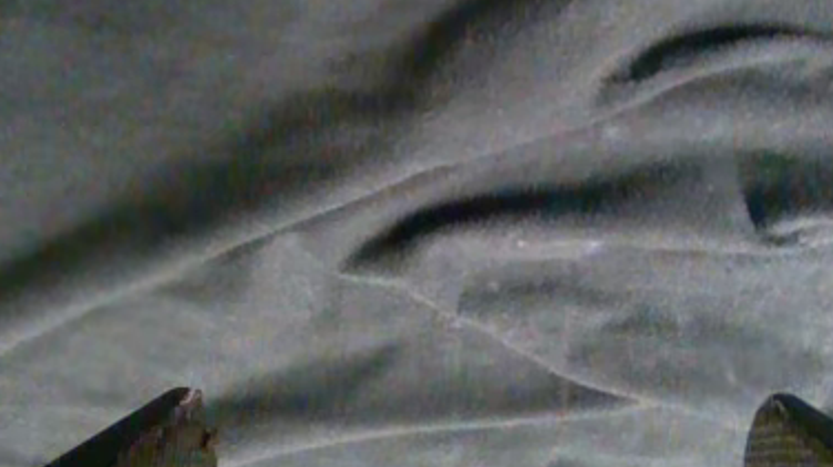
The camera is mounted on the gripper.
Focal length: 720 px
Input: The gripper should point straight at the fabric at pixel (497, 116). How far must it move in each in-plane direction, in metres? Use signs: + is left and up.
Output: (-0.004, 0.004)
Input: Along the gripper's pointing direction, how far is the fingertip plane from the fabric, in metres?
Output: 0.107
